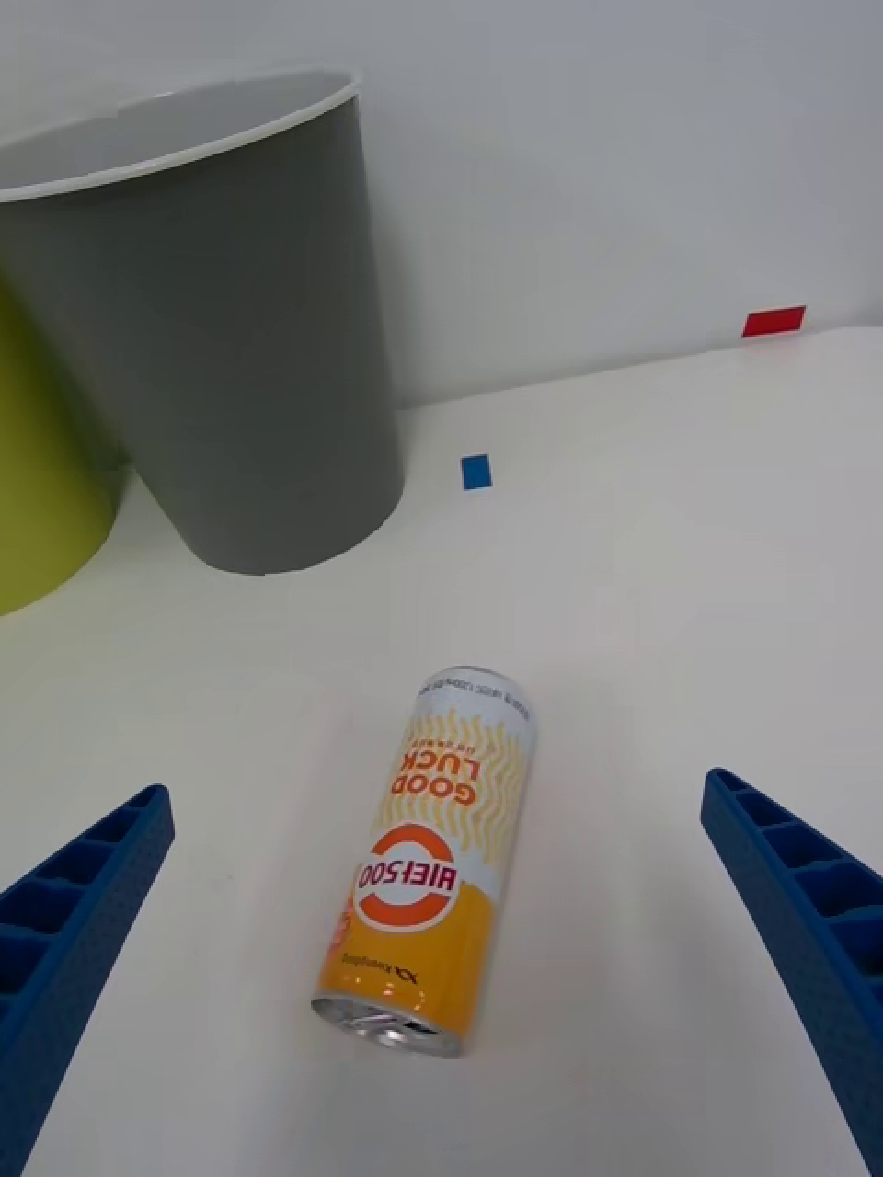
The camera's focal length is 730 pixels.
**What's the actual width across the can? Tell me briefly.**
A gripper closing on the can needs an opening of about 0.050 meters.

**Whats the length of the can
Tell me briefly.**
The object referred to as the can is roughly 0.141 meters long.

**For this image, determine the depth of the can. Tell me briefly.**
In camera coordinates, the can has a depth of 0.244 meters.

